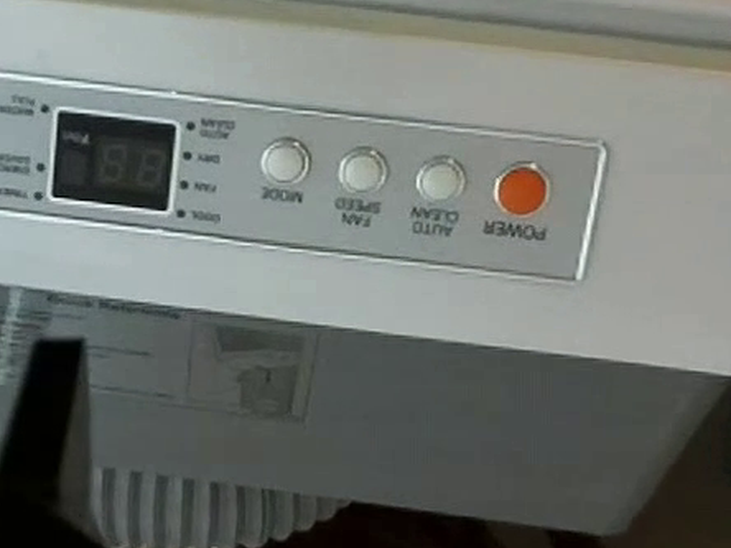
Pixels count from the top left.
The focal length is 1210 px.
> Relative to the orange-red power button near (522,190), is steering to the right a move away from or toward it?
toward
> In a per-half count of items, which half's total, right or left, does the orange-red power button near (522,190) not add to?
left
